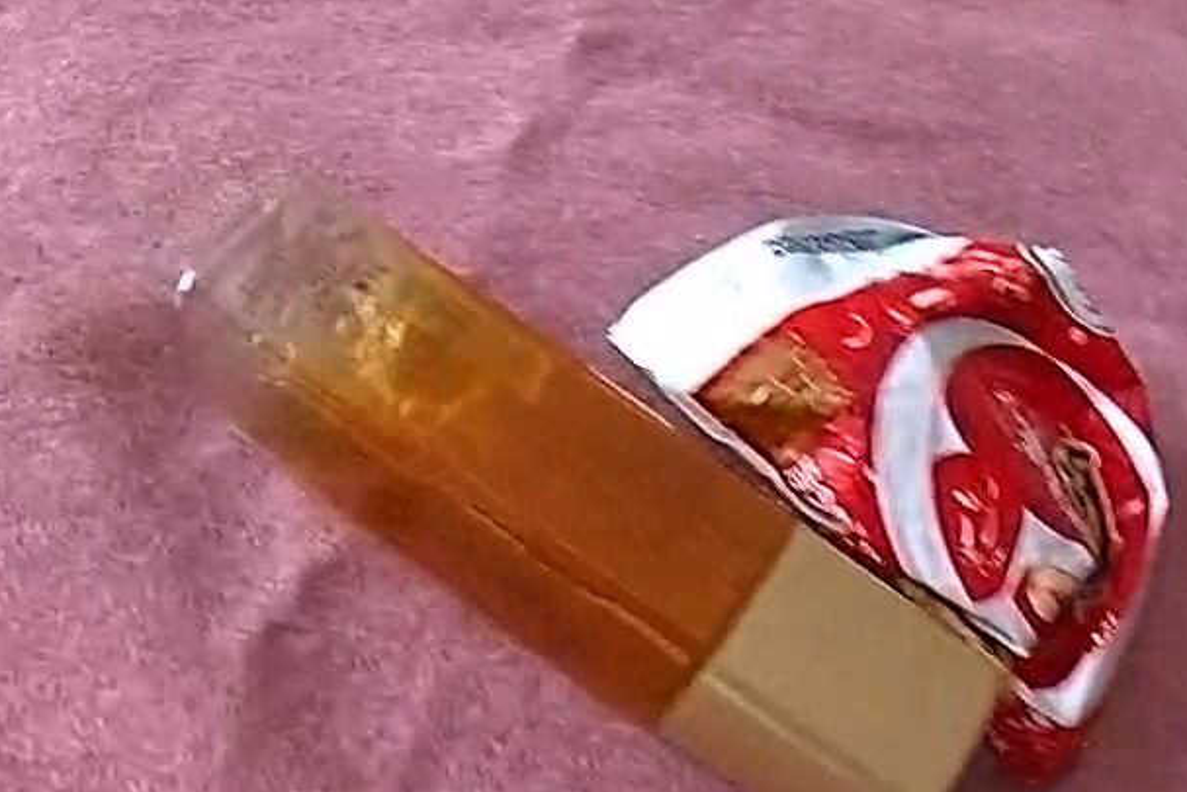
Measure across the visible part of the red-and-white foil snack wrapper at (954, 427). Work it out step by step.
Actual span ≈ 8.4 cm
Edges: (767, 225), (1132, 620)
Apparent span = √((1132 − 767)² + (620 − 225)²) = 538 px
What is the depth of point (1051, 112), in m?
0.25
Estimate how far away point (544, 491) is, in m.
0.14
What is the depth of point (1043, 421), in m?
0.18
